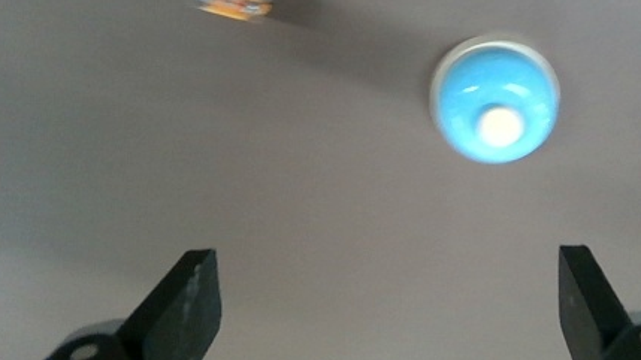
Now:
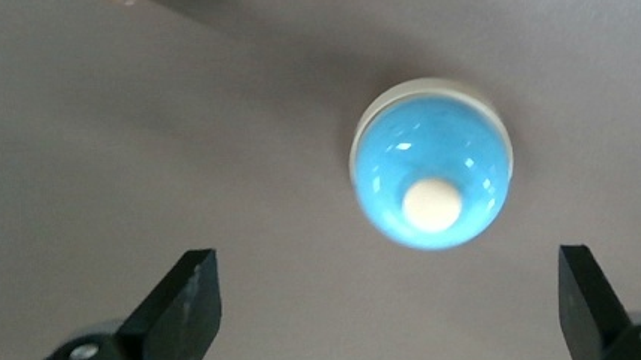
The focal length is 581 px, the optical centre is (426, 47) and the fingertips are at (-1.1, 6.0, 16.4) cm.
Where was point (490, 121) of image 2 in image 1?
[533, 60]
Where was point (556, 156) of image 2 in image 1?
[591, 76]
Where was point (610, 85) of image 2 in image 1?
[622, 15]
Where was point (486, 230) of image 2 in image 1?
[546, 141]
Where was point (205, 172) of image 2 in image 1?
[325, 135]
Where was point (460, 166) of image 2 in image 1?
[516, 96]
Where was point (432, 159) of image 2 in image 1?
[494, 95]
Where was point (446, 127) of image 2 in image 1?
[500, 70]
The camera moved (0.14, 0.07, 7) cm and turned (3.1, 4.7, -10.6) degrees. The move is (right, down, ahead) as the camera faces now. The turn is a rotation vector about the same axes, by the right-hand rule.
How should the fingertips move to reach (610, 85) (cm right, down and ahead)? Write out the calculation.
In image 1: (622, 15)
Lens distortion: small
With the camera's turn undone = (622, 15) rotated by (-3.1, -4.7, 10.6) degrees = (570, 78)
Shift in x = 570 − 610 = -40 px
Pixels from centre = 570 − 426 = 144 px
Depth = (focal length × move right − pixels from centre × move ahead) / shift = (581 × 0.14 − 144 × 7) / (-40) = (81.34 − 1008) / (-40) = -926.66 / (-40) = 23.2 cm
Right of the camera = (x − centre x) × depth / focal length = (610 − 426) × 23.2 / 581 = 7.3 cm
Down from the camera = (y − centre y) × depth / focal length = (85 − 47) × 23.2 / 581 = 1.5 cm
From the fingertips = (right, down, depth) − fingertips = (7.3, 1.5, 23.2) − (-1.1, 6.0, 16.4) = (8.4, -4.5, 6.8) cm
Between the fingers? no
